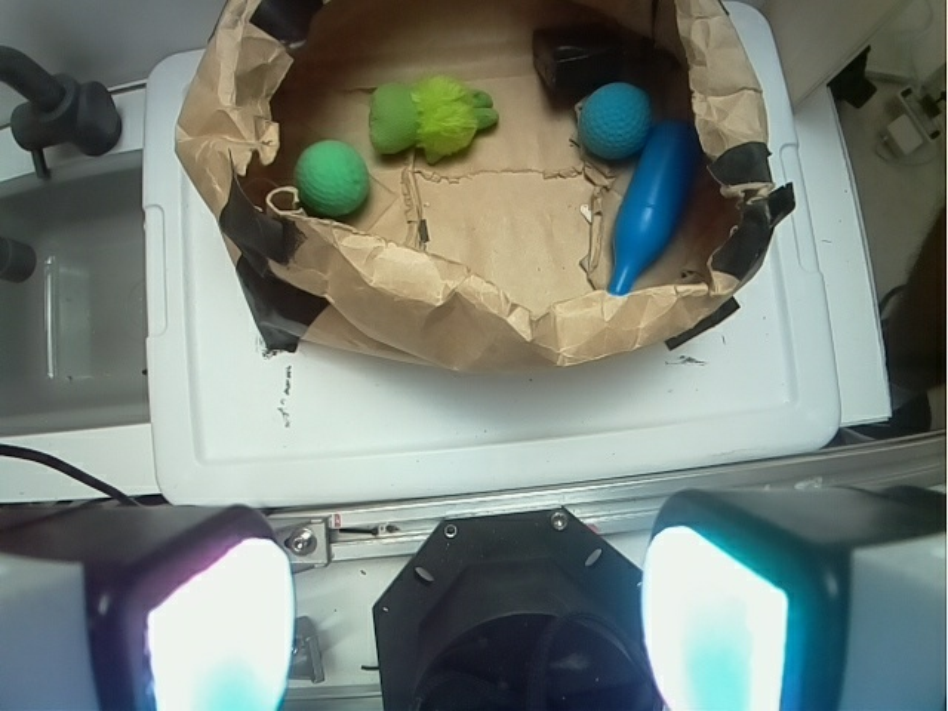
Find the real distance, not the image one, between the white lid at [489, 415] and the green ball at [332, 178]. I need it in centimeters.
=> 16.1 centimeters
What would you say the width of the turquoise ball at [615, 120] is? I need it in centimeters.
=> 4.2 centimeters
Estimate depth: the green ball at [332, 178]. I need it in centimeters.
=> 27.2 centimeters
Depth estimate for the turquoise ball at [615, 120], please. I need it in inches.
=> 10.4 inches
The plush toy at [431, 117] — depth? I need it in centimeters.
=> 26.9 centimeters
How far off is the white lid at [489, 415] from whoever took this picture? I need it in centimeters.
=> 28.0 centimeters
